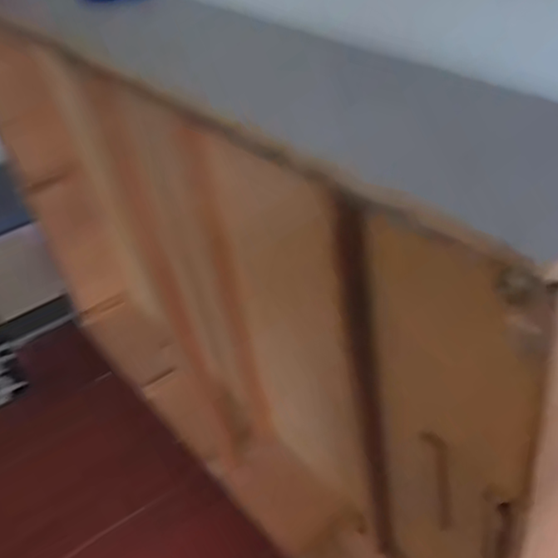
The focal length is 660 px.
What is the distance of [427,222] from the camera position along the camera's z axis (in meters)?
0.567

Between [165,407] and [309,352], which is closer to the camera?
[309,352]

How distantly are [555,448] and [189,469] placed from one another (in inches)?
52.63

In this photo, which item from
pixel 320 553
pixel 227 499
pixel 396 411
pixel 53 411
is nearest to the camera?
pixel 396 411

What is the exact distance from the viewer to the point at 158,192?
1.739m

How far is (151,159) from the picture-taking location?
5.560 feet

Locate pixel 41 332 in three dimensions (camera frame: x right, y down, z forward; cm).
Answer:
(-90.2, 20.8, 257.6)

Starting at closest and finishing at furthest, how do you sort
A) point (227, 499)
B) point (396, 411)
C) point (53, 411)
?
1. point (396, 411)
2. point (227, 499)
3. point (53, 411)

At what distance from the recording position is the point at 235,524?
1.876 m

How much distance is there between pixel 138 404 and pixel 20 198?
860 mm

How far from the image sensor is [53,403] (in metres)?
2.218

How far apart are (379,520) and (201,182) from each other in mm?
937

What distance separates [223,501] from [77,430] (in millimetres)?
526

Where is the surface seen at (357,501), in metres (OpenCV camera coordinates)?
(0.201, 0.575, 1.645)

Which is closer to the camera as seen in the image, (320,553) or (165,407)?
(320,553)

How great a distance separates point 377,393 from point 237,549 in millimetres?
873

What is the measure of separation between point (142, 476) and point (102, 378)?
45.6cm

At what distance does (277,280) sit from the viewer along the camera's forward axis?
169.6 cm

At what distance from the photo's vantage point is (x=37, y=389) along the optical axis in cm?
236.2

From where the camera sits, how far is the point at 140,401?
6.960 ft

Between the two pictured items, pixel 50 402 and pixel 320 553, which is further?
pixel 50 402

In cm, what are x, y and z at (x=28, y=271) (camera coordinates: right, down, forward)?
(-91.8, -2.1, 250.8)

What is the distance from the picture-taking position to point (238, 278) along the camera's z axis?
1734 millimetres
